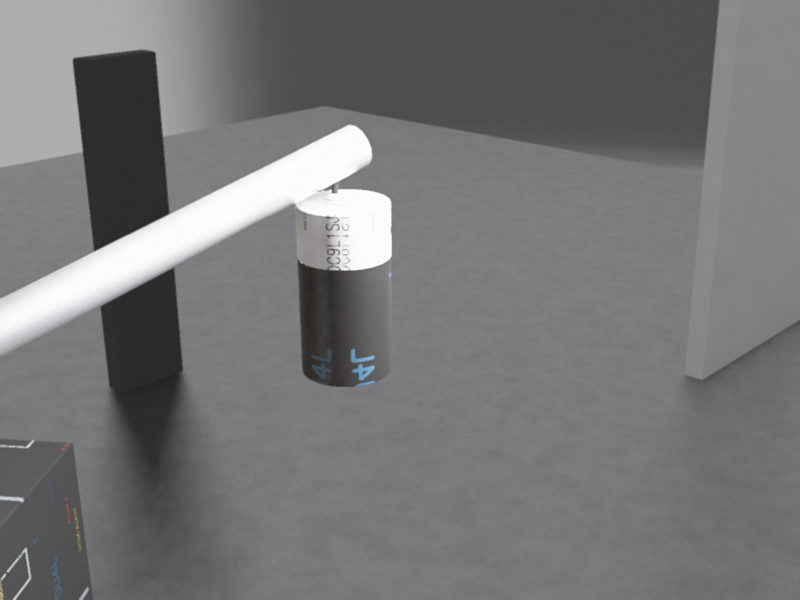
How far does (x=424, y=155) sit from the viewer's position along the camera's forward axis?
536.1cm

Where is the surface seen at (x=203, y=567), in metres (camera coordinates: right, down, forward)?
(-0.382, 0.519, 2.101)

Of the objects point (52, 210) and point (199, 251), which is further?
point (52, 210)

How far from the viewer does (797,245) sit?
10.246 ft

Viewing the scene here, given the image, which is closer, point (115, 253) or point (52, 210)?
point (115, 253)

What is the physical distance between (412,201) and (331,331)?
4.295 m

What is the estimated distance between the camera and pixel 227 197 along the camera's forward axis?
272mm

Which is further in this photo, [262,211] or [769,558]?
[769,558]

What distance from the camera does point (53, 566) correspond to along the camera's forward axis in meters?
0.556

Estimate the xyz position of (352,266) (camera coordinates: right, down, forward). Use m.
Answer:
(-0.013, -0.009, 0.288)

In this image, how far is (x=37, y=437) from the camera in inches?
102.74

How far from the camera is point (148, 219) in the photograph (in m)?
2.758

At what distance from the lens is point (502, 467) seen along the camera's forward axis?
2.456 m

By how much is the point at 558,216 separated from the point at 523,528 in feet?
7.545

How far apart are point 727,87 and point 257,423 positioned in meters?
1.405

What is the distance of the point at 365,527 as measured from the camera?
222.9 centimetres

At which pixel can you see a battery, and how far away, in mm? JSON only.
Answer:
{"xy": [345, 287], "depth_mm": 290}
